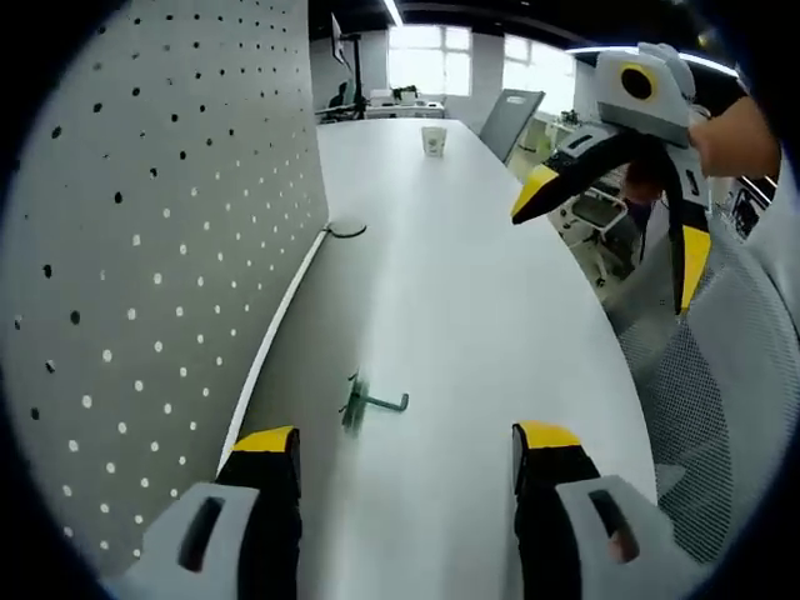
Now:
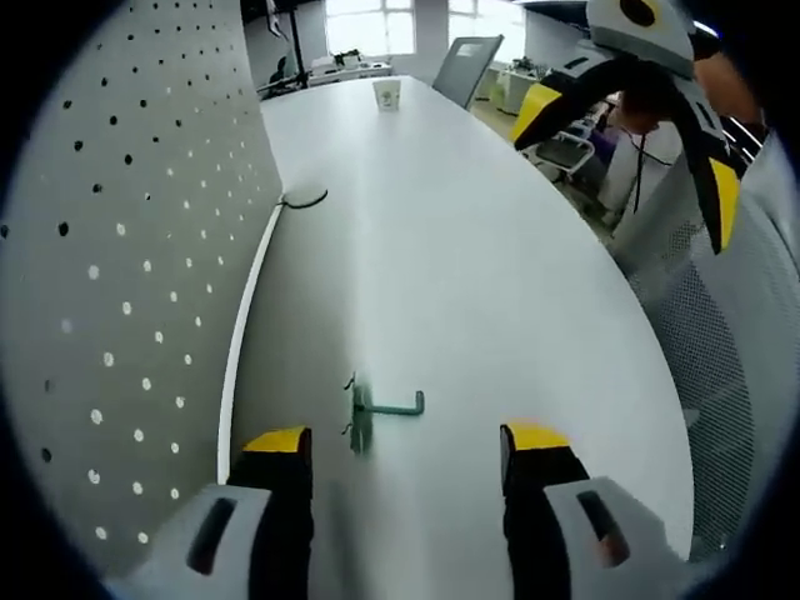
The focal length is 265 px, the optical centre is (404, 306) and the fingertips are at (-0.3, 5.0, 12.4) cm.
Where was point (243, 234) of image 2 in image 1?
[283, 249]
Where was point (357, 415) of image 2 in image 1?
[353, 401]
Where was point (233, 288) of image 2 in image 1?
[266, 305]
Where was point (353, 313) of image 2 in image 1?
[368, 327]
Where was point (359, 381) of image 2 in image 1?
[360, 378]
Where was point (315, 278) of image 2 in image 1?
[343, 297]
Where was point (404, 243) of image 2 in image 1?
[422, 280]
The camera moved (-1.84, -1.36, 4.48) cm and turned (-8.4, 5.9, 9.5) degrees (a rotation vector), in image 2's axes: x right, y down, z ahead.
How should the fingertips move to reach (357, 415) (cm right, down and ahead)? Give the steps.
Same point in image 1: (353, 401)
Lens distortion: small
With the camera's turn undone = (353, 401) rotated by (8.4, -5.9, -9.5) degrees = (340, 370)
Shift in y = 370 - 415 = -45 px
Pixels from centre = 370 - 306 = 64 px
Depth = (focal length · move down - pixels from centre · move ahead) / shift = (265 · (-1.36) - 64 · 4.48) / (-45) = (-360.4 - 286.72) / (-45) = -647.12 / (-45) = 14.4 cm
Right of the camera ≈ -2.7 cm
Down from the camera ≈ 6.4 cm
Offset = (right, down, depth) - fingertips = (-2.7, 6.4, 14.4) - (-0.3, 5.0, 12.4) = (-2.4, 1.4, 2.0) cm
Is that point where the fingertips would close? no
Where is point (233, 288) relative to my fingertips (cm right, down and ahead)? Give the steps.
Same point in image 1: (266, 305)
Lens distortion: too large to triangulate
Depth ≈ 17.2 cm
Right of the camera ≈ -13.1 cm
Down from the camera ≈ -1.4 cm
Offset = (right, down, depth) - fingertips = (-13.1, -1.4, 17.2) - (-0.3, 5.0, 12.4) = (-12.8, -6.4, 4.8) cm
Is that point where the fingertips would close? no
